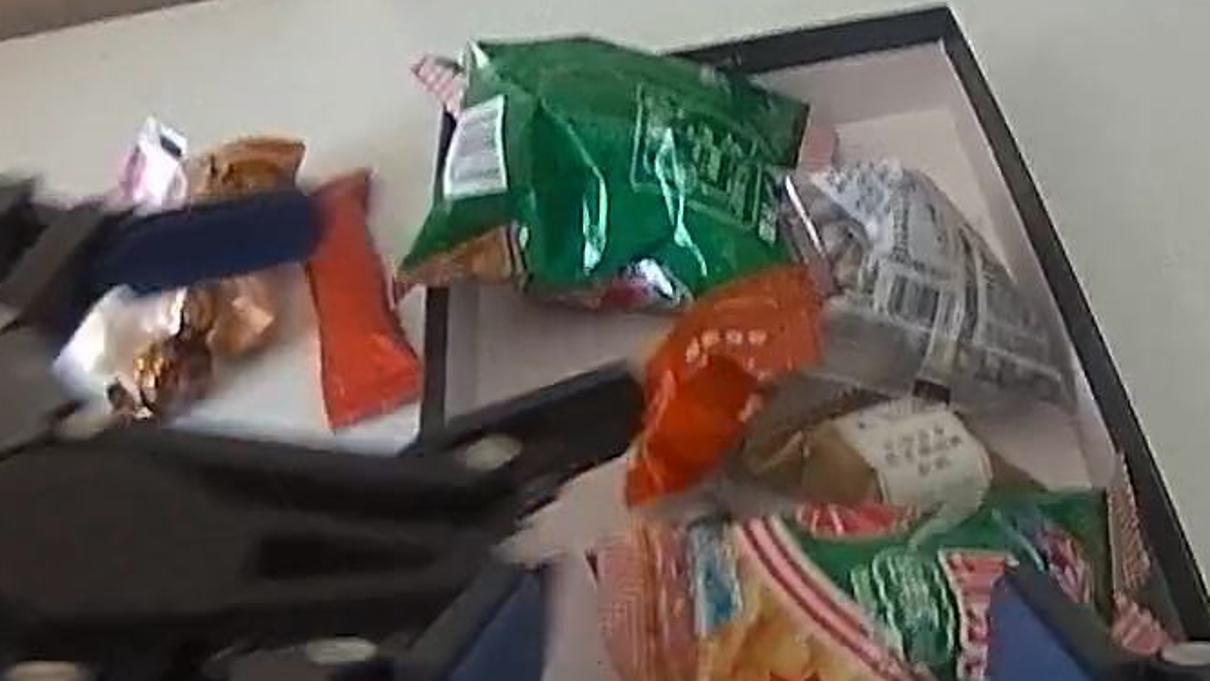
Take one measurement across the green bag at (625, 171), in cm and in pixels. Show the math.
True size ~ 9.4 cm
Edges: (444, 157), (781, 184)
Apparent size = sqrt((781 - 444)**2 + (184 - 157)**2) = 338 px
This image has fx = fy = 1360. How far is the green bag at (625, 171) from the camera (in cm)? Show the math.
Distance from the camera = focal length * true size / apparent size = 1360 * 9.4 / 338 = 37.8 cm
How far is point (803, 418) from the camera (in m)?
0.339
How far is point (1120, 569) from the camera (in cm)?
29.4
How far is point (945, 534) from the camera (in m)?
0.260
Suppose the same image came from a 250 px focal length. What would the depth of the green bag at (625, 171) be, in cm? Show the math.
Distance from the camera = focal length * true size / apparent size = 250 * 9.4 / 338 = 7.0 cm
